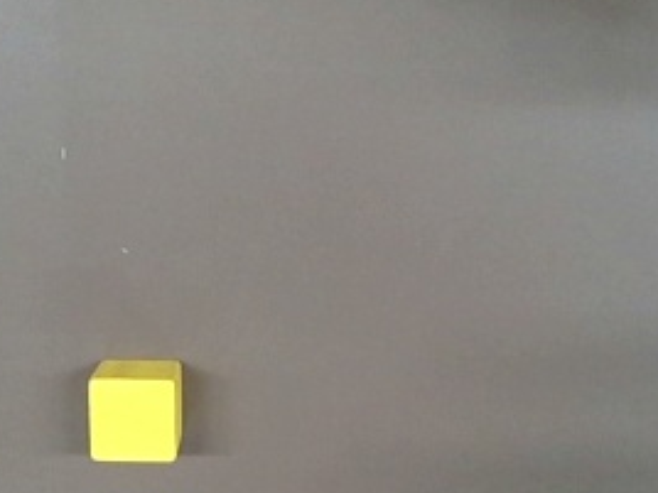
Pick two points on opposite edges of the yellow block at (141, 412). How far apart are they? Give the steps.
Real size ≈ 5.2 cm
Edges: (89, 412), (180, 412)
Size in the image = 180 − 89 = 91 px
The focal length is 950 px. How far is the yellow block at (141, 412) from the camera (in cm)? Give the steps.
Depth = focal length × real size / size in the image = 950 × 5.2 / 91 = 54.3 cm
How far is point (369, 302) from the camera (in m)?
0.582
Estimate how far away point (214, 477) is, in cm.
60.3
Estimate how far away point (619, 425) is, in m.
0.595
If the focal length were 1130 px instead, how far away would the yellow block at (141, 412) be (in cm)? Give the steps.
Depth = focal length × real size / size in the image = 1130 × 5.2 / 91 = 64.6 cm
